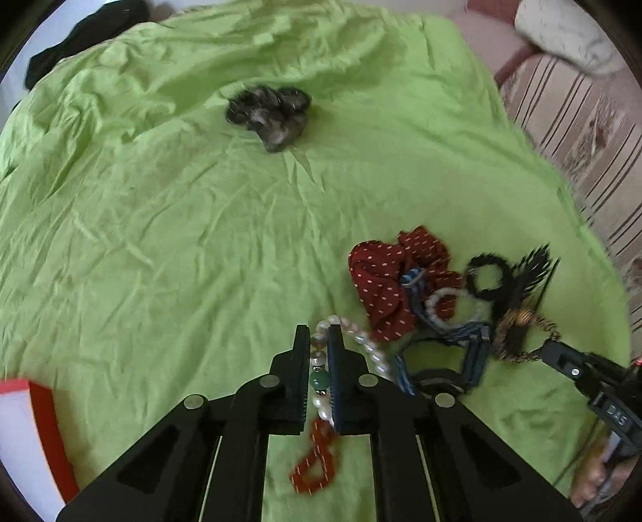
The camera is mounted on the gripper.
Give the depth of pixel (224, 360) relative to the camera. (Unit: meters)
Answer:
0.137m
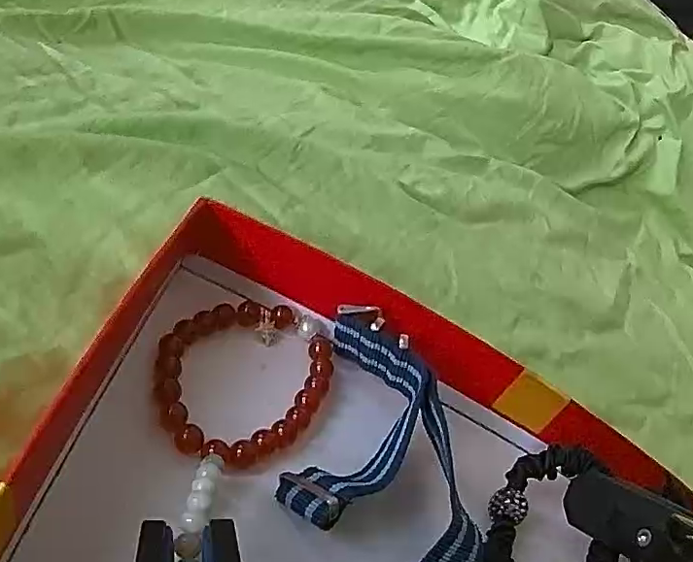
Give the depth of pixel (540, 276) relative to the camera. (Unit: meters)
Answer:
0.328m
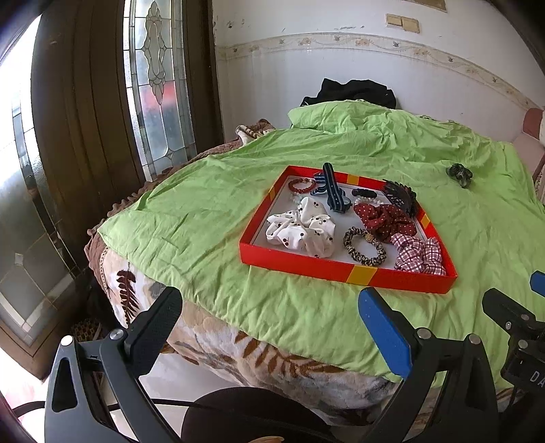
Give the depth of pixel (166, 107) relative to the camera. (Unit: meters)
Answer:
0.789m
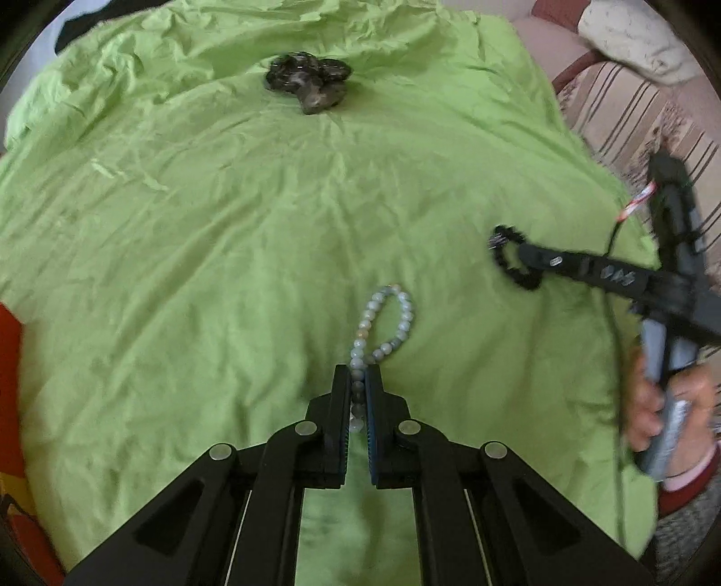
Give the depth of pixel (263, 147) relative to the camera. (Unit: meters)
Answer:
0.192m
